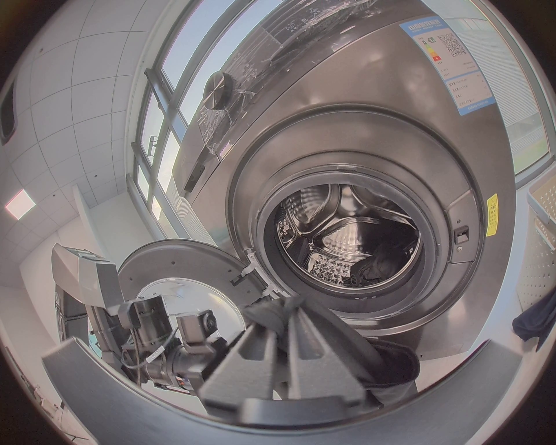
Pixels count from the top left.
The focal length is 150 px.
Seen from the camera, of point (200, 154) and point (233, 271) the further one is point (233, 271).
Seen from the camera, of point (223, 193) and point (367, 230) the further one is point (367, 230).
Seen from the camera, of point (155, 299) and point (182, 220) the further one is point (182, 220).
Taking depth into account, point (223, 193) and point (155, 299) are 21 centimeters apart.
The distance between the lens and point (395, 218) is 40 centimeters.
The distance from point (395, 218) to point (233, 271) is 49 centimeters.
